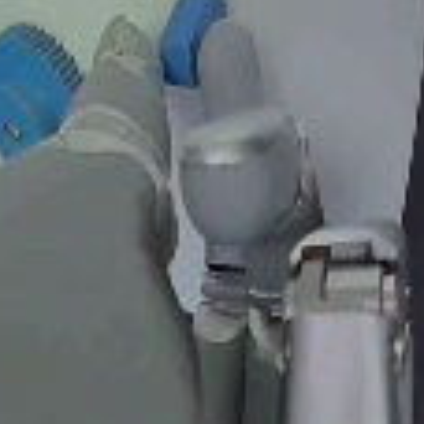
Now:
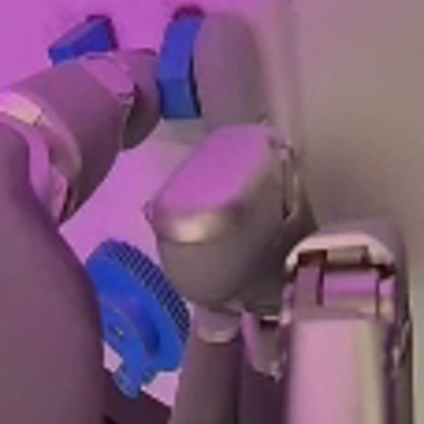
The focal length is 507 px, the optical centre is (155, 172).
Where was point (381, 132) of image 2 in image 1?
out of view
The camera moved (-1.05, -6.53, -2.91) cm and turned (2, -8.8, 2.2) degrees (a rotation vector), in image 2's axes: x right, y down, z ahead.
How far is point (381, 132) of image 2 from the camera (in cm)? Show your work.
Match in image 1: out of view, so can't triangulate
Depth by eye ≈ 12.6 cm
